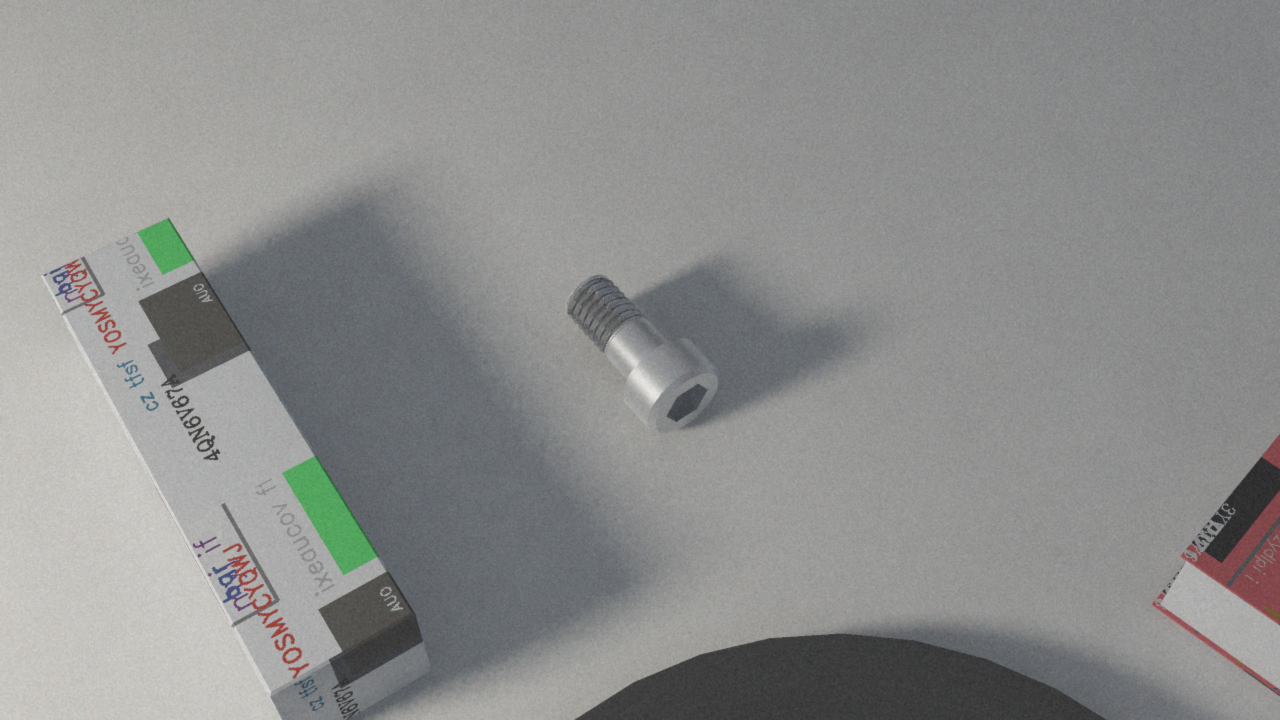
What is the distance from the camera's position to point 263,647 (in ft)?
1.477

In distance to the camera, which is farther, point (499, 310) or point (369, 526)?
point (499, 310)

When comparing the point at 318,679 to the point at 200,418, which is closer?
the point at 318,679

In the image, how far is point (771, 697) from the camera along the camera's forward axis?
1.548 ft

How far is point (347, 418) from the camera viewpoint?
1.787 feet

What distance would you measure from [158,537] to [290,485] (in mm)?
67

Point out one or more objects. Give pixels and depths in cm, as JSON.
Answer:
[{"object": "box", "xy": [240, 480], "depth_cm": 48.2}]

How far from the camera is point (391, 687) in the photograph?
482mm

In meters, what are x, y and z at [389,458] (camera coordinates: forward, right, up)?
(0.535, -0.086, -0.034)

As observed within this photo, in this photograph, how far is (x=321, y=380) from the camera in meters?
0.554

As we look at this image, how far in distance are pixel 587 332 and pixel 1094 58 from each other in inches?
9.93

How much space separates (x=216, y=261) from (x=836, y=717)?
0.285 m

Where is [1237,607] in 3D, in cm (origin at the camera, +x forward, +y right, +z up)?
(47.3, 18.1, -7.5)

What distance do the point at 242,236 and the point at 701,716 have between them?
10.21 inches

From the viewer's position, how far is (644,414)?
1.716ft

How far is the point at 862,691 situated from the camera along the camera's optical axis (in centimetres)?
47.3

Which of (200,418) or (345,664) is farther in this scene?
(200,418)

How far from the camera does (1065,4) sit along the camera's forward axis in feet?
2.167
